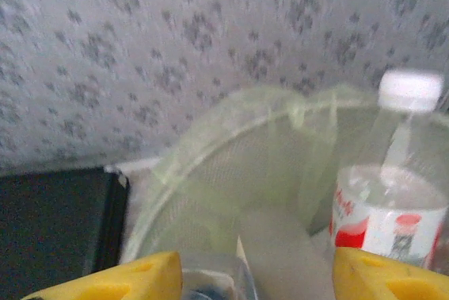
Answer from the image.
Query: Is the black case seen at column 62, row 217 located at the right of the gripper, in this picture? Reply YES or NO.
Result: NO
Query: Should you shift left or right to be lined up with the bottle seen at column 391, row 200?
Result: right
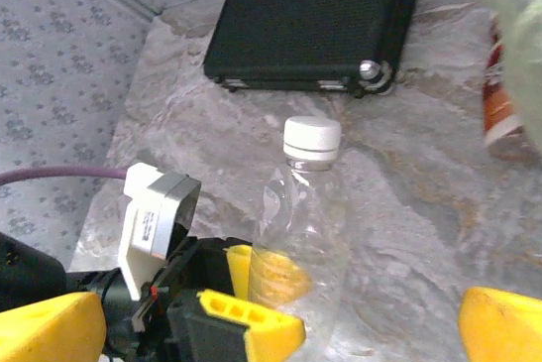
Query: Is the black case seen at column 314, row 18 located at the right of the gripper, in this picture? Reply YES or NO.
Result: YES
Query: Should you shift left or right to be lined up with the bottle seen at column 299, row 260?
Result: right
